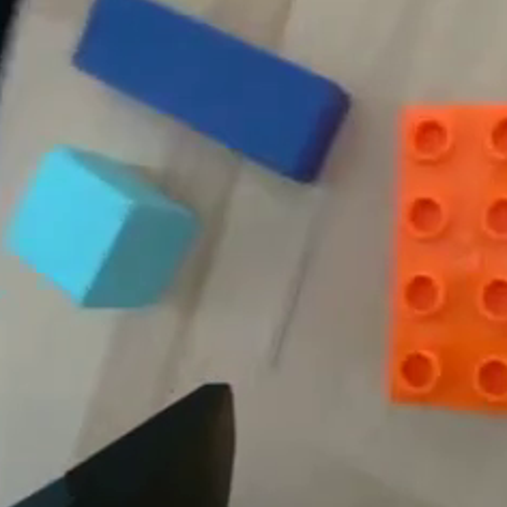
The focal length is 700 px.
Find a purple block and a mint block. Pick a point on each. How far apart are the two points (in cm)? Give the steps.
Purple block: at (213, 78), depth ≈ 17.0 cm
Mint block: at (102, 228), depth ≈ 16.4 cm
Offset in the image plane ≈ 4.5 cm
Depth offset = 17.0 - 16.4 = 0.6 cm
Distance = √(offset in the image plane² + depth offset²) = √(4.5² + 0.6²) = 4.5 cm
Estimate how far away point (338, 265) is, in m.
0.173
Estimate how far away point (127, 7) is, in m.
0.178
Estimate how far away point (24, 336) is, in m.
0.208
